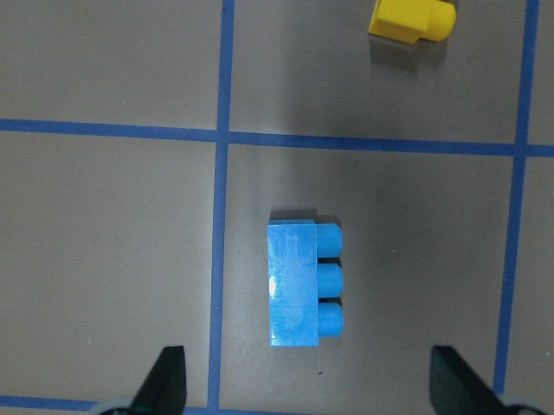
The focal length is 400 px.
In the photo, the yellow block near (404, 21) is found to the right of the gripper.
The gripper-frame vertical offset from the gripper line to the yellow block near (404, 21) comes out to 17.6 centimetres up.
The axial distance from the jaws to the yellow block near (404, 21) is 14.5 centimetres.
